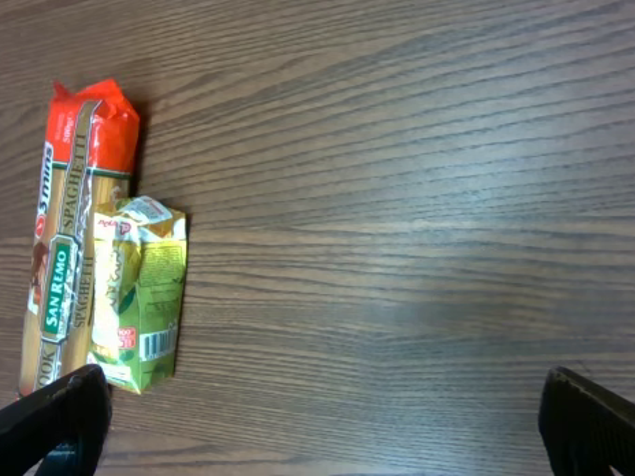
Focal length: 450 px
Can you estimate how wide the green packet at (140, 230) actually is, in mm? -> 59 millimeters
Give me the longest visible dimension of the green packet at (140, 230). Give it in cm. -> 13.6 centimeters
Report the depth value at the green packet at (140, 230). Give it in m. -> 0.315 meters
